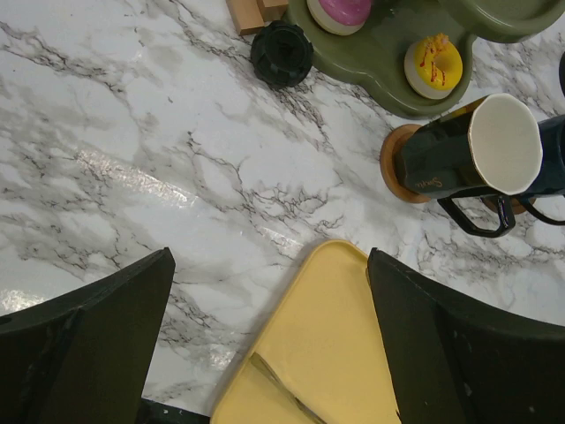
the surface at (116,136) camera distance: 0.289 metres
additional distance the surface at (514,84) beyond the surface at (336,58): 0.111 metres
depth to the surface at (18,342): 0.064 metres
the surface at (433,230) observed depth: 0.399 metres
